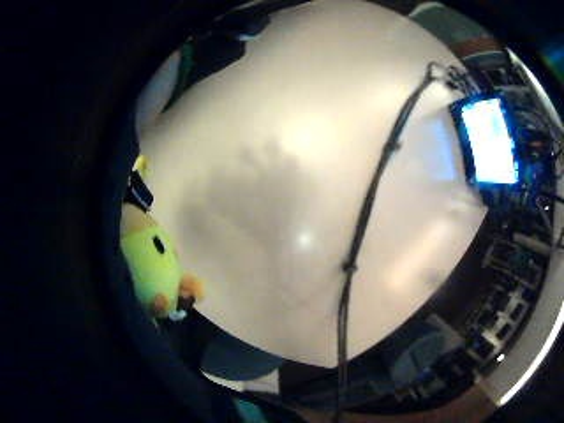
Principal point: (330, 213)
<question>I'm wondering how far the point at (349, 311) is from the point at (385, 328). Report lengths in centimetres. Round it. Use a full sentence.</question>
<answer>In the real scene, the point at (385, 328) and the point at (349, 311) are separated by 8 cm, point to point.</answer>
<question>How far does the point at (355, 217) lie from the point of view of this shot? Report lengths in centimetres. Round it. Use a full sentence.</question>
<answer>From the viewpoint of this photo, the point at (355, 217) is 12 cm away.</answer>
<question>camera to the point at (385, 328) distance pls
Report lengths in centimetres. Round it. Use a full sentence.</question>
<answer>The point at (385, 328) has a depth from the camera of 16 cm.</answer>
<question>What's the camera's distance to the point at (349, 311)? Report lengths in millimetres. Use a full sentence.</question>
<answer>From where the picture was taken, the point at (349, 311) is about 140 mm away.</answer>
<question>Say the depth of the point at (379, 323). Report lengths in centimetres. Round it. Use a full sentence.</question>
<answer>The estimated depth of the point at (379, 323) from the camera is 15 cm.</answer>
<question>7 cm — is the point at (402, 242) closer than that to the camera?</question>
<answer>no</answer>
